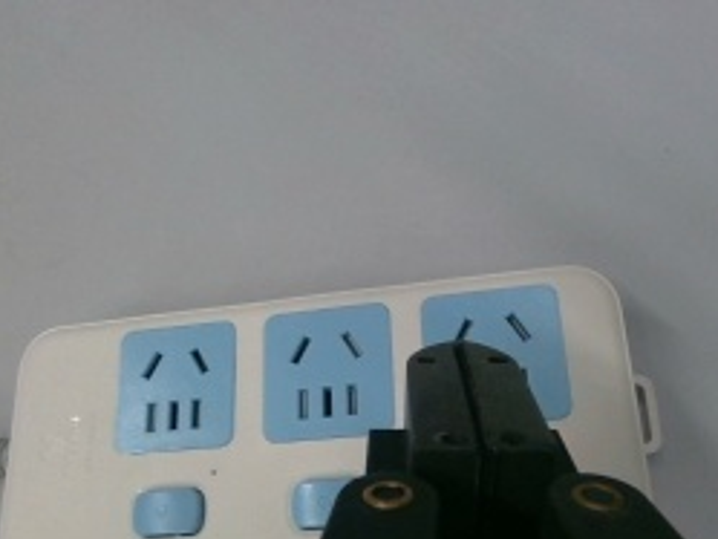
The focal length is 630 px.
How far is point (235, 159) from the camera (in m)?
0.219
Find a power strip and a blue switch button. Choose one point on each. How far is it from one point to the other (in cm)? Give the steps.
Power strip: at (200, 413), depth ≈ 16.3 cm
Blue switch button: at (168, 508), depth ≈ 15.7 cm
Offset across the image ≈ 2.4 cm
Depth offset = 16.3 − 15.7 = 0.6 cm
Straight-line distance = √(offset across the image² + depth offset²) = √(2.4² + 0.6²) = 2.5 cm
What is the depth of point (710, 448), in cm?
16.6
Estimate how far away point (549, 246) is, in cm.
18.9
